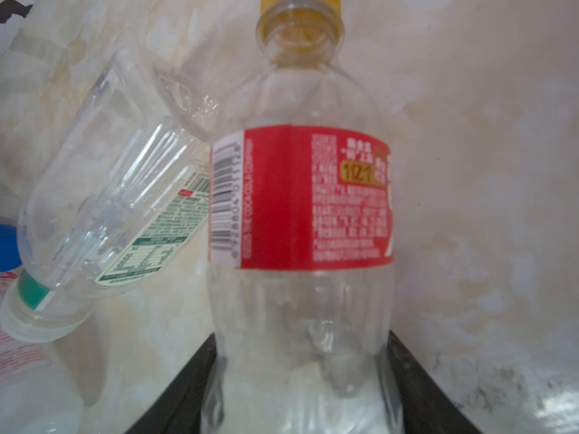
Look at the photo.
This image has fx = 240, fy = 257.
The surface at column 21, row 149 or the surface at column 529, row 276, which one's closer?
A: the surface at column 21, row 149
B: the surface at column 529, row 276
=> B: the surface at column 529, row 276
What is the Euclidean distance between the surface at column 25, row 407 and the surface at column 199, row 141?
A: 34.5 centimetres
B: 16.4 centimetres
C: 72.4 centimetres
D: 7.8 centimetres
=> B: 16.4 centimetres
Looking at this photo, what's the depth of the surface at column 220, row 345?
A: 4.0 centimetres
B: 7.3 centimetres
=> B: 7.3 centimetres
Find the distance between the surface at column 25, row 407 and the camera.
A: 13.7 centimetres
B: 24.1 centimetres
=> A: 13.7 centimetres
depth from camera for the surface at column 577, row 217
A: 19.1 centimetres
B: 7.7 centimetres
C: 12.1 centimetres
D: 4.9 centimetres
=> B: 7.7 centimetres
